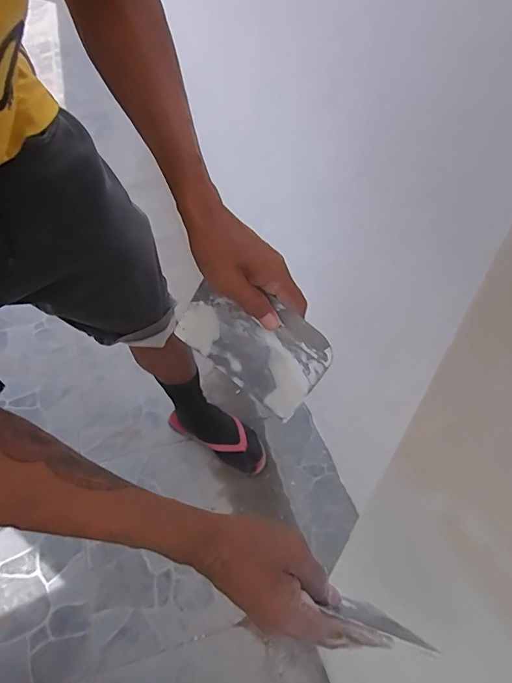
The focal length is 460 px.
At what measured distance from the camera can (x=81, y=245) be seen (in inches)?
21.05

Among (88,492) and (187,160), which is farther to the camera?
(187,160)

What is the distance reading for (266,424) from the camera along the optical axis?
3.455 ft

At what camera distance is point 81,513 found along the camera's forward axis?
1.070 ft

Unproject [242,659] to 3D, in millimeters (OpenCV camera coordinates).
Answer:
(-22, 525, 754)

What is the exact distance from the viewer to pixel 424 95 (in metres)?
0.44

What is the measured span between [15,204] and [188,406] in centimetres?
54.4

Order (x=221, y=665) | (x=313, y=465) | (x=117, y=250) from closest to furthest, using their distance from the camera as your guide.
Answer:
(x=117, y=250), (x=221, y=665), (x=313, y=465)

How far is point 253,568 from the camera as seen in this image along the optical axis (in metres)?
0.33

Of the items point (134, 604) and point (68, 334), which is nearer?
point (134, 604)

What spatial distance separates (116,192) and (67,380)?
71.0 centimetres

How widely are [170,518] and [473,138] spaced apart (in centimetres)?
40.7

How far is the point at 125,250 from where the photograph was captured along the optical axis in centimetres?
57.1

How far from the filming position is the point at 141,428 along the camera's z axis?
3.457 feet

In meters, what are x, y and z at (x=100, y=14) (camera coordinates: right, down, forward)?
(-0.125, -0.263, 0.367)

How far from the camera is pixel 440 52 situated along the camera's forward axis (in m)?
0.40

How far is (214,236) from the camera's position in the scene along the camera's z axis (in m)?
0.38

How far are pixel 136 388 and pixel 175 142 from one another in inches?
31.25

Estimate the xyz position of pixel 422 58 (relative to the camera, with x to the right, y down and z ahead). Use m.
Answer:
(0.152, -0.259, 0.419)

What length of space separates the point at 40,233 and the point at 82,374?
27.59 inches

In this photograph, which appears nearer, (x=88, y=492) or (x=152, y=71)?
(x=88, y=492)

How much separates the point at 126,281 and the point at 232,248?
0.24 metres

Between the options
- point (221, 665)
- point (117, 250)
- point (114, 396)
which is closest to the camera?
point (117, 250)
